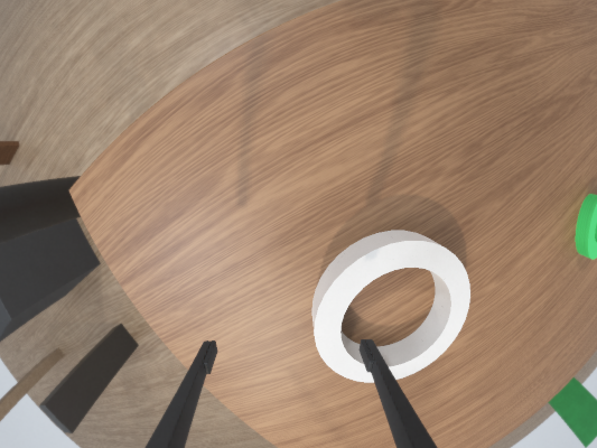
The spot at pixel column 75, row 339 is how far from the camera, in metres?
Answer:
1.189 m
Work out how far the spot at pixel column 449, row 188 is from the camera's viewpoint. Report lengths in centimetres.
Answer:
15.1 cm
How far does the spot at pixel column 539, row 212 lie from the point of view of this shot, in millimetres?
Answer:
155 mm
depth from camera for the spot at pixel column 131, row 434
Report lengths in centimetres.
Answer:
143.0 cm
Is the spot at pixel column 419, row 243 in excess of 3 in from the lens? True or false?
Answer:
True
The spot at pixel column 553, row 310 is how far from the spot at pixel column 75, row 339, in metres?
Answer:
2.219 m
